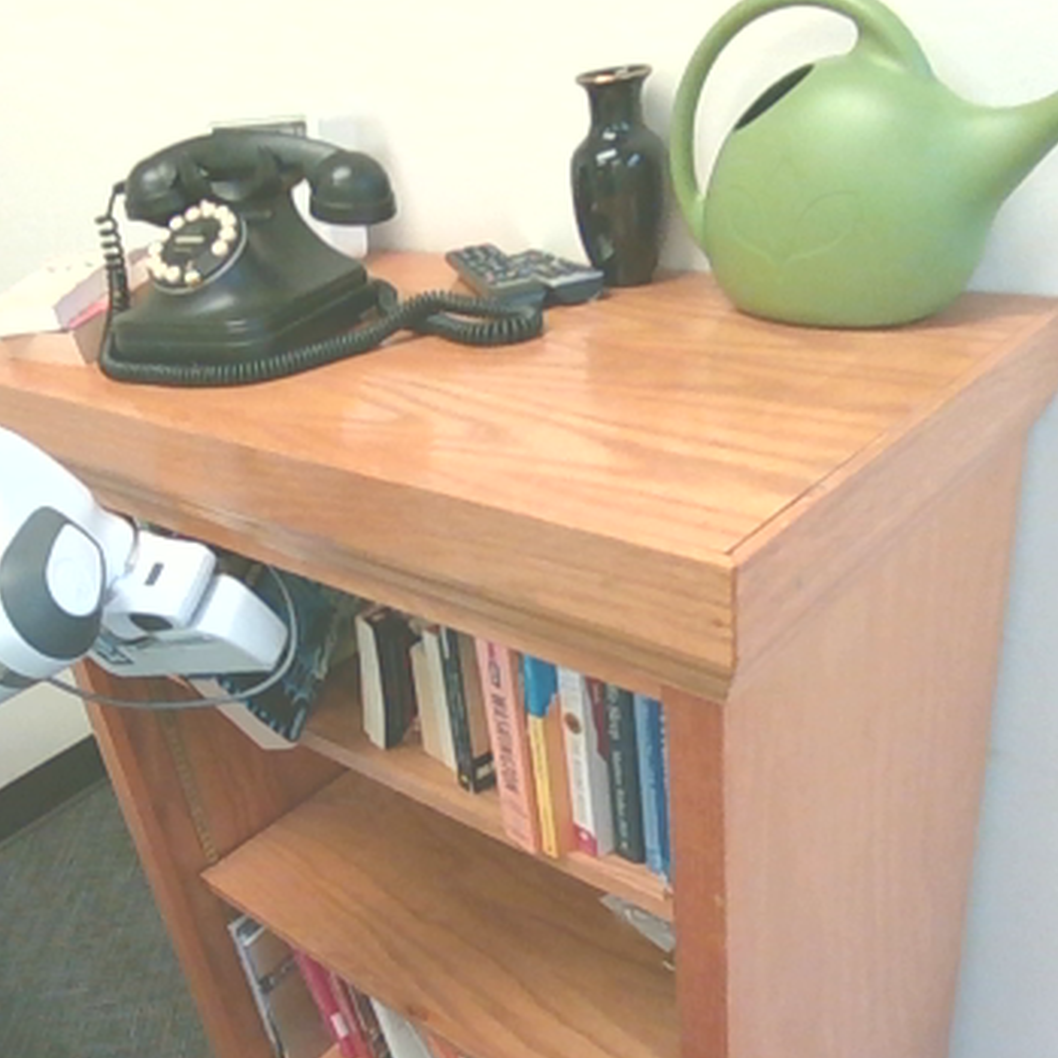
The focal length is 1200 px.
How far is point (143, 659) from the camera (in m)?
0.959
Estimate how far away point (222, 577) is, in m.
0.872
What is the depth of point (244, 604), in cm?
87.3
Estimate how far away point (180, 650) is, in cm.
91.8
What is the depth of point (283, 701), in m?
1.007
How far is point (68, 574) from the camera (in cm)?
77.2
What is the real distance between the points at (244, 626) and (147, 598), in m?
0.071
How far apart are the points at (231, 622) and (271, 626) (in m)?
0.035
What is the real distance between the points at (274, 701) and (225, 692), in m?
0.041
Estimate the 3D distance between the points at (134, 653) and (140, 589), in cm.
11.0
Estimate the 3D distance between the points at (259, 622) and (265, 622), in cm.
0.6
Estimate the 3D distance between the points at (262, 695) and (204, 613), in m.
0.139
